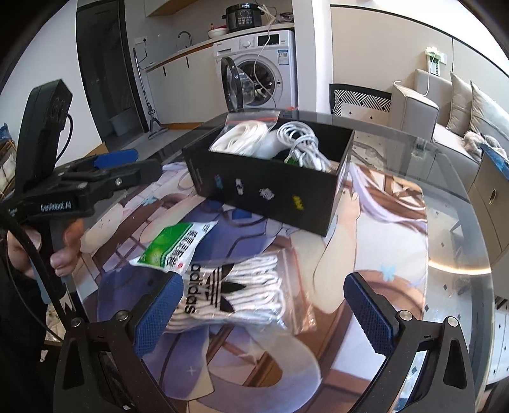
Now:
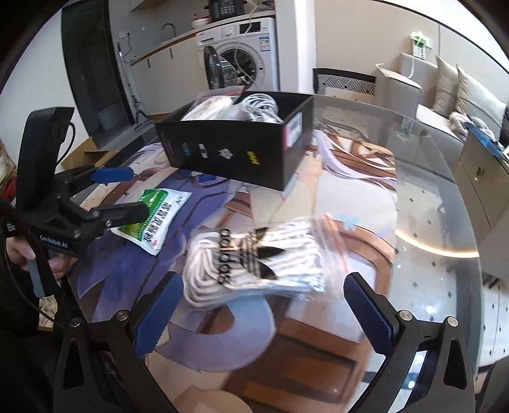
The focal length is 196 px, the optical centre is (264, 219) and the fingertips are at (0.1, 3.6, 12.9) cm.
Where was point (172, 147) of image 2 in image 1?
[201, 176]
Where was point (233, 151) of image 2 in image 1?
[275, 191]
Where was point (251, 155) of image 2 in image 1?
[296, 199]
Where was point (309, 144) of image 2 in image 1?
[344, 180]
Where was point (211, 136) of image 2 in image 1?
[249, 171]
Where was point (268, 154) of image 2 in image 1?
[314, 199]
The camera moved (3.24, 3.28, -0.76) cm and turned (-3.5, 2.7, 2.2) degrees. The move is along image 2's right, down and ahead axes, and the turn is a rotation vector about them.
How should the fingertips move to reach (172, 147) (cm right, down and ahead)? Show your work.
In image 1: (201, 176)
Lens distortion: too large to triangulate
Depth ≈ 22.2 cm
Right of the camera ≈ -11.9 cm
Down from the camera ≈ -9.5 cm
Offset = (right, down, depth) - fingertips = (-11.9, -9.5, 22.2) - (0.1, 3.6, 12.9) = (-12.0, -13.1, 9.3) cm
Between the fingers? no
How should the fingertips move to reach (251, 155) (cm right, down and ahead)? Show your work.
In image 1: (296, 199)
Lens distortion: small
With the camera's turn undone = (296, 199) rotated by (3.5, -2.7, -2.2) degrees = (286, 186)
Disparity in x = 286 - 251 = 35 px
Pixels from centre = 286 - 264 = 22 px
Depth = (focal length · move right - pixels from centre · move ahead) / disparity = (196 · 3.24 - 22 · (-0.76)) / 35 = (635.04 - (-16.72)) / 35 = 651.76 / 35 = 18.6 cm
Right of the camera ≈ -1.3 cm
Down from the camera ≈ -6.4 cm
Offset = (right, down, depth) - fingertips = (-1.3, -6.4, 18.6) - (0.1, 3.6, 12.9) = (-1.4, -10.0, 5.7) cm
Between the fingers? no
